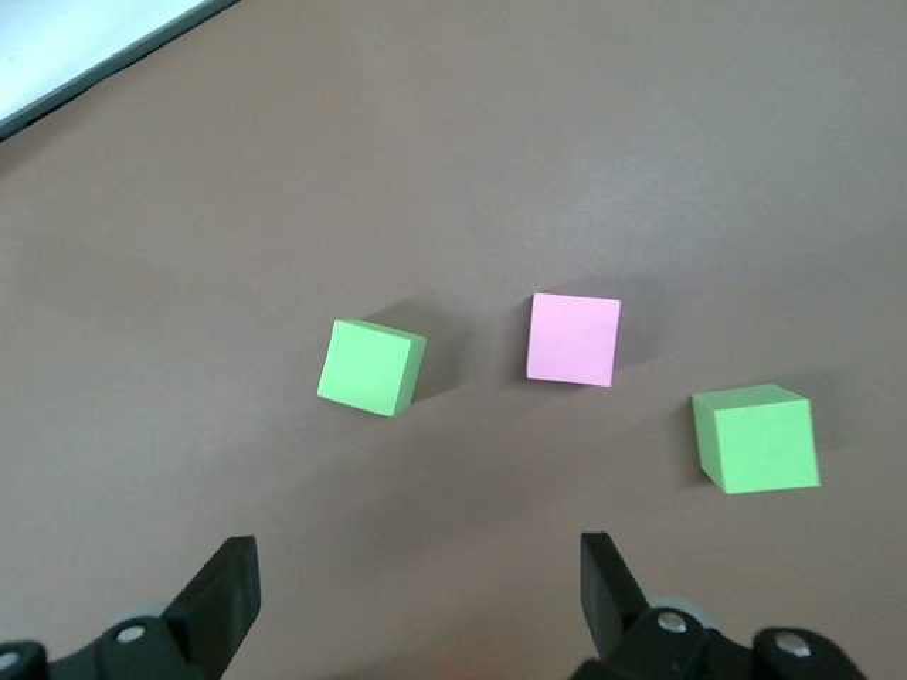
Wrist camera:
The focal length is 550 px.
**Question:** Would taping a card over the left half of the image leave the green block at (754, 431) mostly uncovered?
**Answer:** yes

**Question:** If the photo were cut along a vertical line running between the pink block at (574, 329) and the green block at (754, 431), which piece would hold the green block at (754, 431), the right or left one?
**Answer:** right

